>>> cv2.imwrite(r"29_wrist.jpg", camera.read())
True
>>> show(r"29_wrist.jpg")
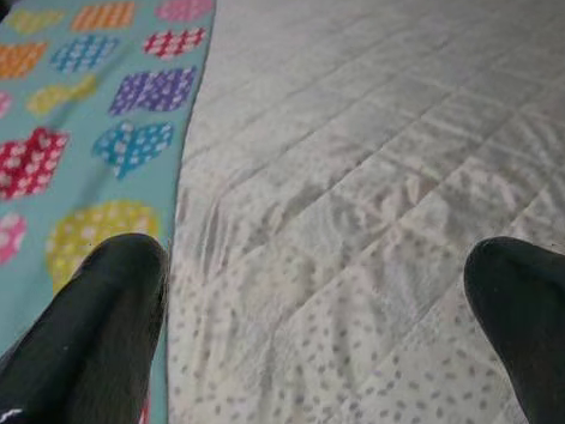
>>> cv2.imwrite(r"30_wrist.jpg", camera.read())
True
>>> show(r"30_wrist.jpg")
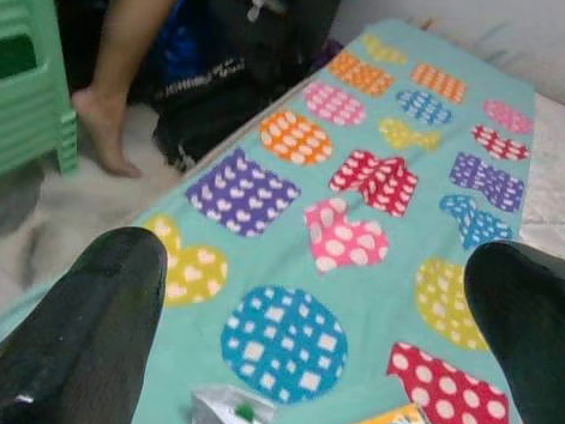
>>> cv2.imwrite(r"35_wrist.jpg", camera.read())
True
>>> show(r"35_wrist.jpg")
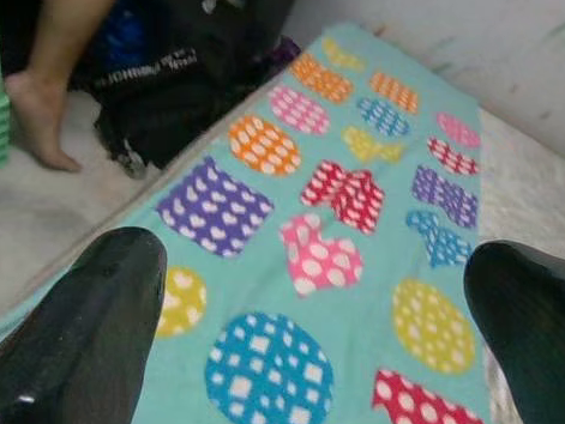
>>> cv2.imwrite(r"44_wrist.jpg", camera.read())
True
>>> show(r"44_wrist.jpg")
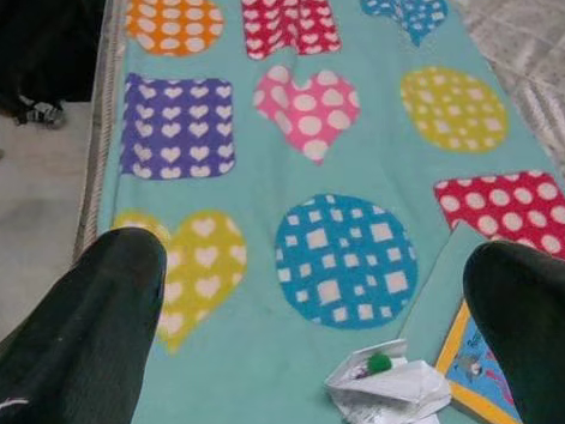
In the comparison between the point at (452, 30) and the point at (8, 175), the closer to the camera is the point at (452, 30).
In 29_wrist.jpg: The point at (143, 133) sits 71.6 cm from the camera.
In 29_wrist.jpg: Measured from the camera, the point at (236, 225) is 56.9 cm away.
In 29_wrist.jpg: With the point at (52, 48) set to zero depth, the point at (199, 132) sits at -23.1 cm.
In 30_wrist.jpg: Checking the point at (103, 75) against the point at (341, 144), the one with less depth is the point at (341, 144).
